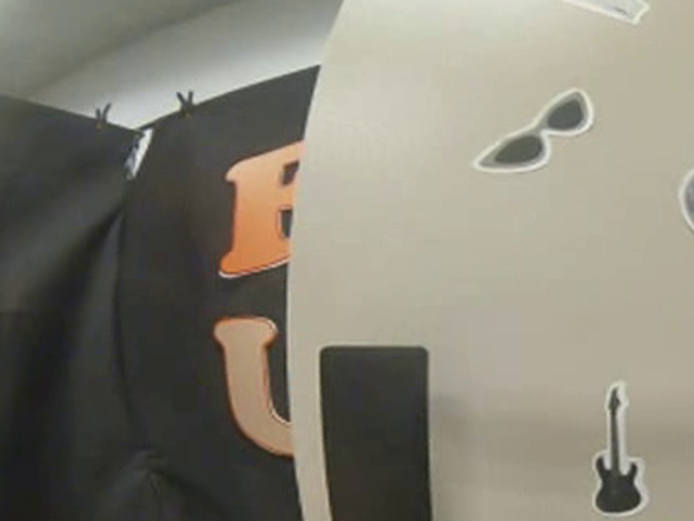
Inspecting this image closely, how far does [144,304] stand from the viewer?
130.2 cm

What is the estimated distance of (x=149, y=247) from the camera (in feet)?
4.403

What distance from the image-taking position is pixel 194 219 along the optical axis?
1264 millimetres

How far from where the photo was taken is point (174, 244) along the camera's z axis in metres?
1.288
